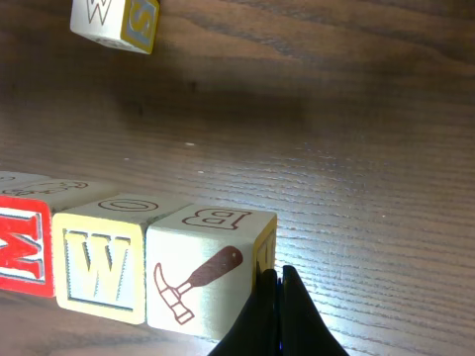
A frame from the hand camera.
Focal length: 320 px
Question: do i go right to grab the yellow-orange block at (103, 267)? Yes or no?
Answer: no

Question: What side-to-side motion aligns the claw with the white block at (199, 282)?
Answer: left 18 millimetres

